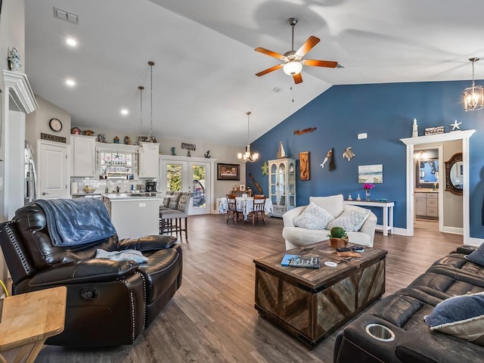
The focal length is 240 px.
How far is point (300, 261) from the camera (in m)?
1.971
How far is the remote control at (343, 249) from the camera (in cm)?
234.2
